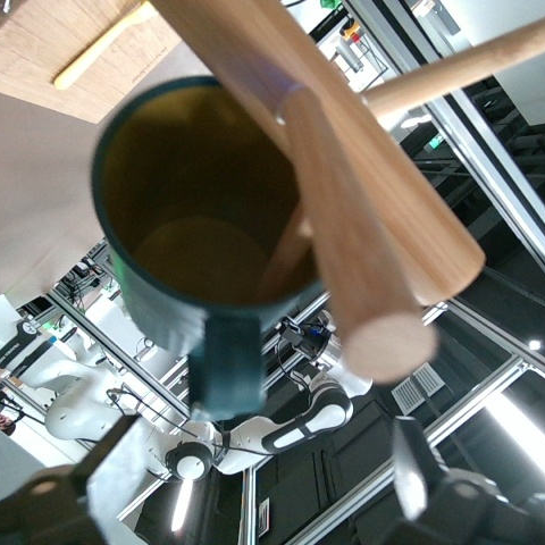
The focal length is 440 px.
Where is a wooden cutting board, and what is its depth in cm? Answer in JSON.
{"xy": [14, 53], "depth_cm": 37.7}
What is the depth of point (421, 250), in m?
0.116
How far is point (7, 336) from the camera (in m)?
1.045
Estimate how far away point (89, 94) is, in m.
0.554
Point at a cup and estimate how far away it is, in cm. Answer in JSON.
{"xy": [195, 190], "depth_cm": 17.1}
